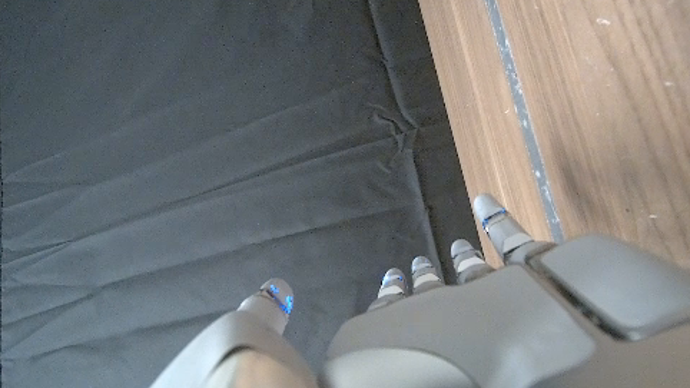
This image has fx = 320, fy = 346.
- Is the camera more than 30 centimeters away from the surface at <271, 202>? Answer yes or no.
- Yes
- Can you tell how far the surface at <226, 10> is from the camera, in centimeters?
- Around 63.1 centimeters
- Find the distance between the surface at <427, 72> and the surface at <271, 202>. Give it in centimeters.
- Around 32.8 centimeters
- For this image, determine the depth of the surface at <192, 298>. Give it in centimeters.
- Around 55.2 centimeters
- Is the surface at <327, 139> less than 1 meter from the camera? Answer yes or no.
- Yes
